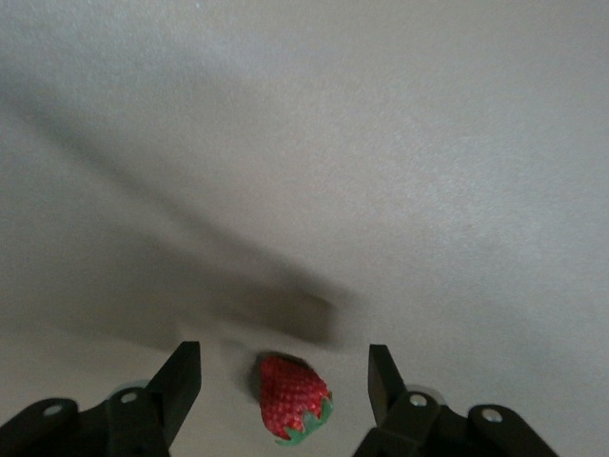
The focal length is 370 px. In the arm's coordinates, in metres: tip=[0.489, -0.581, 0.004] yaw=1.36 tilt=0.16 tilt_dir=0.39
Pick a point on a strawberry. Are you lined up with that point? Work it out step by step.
Strawberry: pixel (295, 395)
Going straight down, the gripper lands at: (284, 372)
Error right in the image ≈ 0.005 m
Error up in the image ≈ -0.004 m
Image right, in the arm's axes = (cos(yaw), sin(yaw)) = (cos(1.36), sin(1.36)) = (0.209, 0.978)
Image up, in the arm's axes = (-sin(yaw), cos(yaw)) = (-0.978, 0.209)
Move = error right × image right + error up × image up = 0.005 × (0.209, 0.978) + (-0.004) × (-0.978, 0.209) = (0.005, 0.004) m
Target = tip + move = (0.489, -0.581) + (0.005, 0.004) = (0.494, -0.577) m
Length of the move = √(0.005² + 0.004²) = 0.006 m
Lined up (within 0.02 m)? 0.006 < 0.02, so yes
